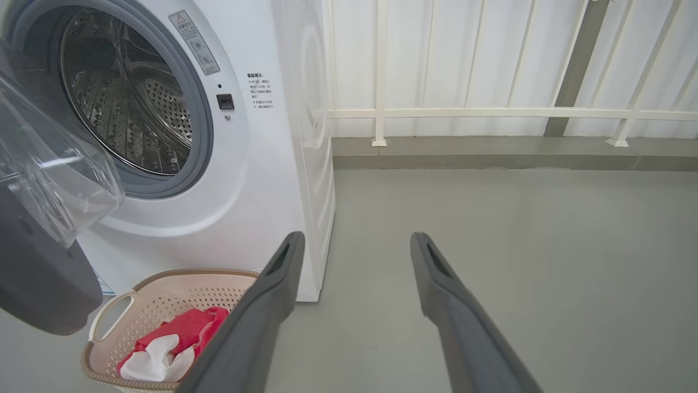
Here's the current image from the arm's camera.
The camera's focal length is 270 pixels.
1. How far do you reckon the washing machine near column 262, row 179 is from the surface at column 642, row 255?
About 94.4 centimetres.
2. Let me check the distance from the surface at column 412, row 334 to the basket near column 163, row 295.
About 51.1 centimetres.
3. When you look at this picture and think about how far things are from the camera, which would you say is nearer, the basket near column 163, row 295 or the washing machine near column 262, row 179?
The washing machine.
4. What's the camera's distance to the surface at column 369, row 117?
About 117.0 centimetres.
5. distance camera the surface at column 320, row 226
About 61.2 centimetres.
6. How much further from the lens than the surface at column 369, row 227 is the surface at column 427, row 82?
About 30.0 centimetres.
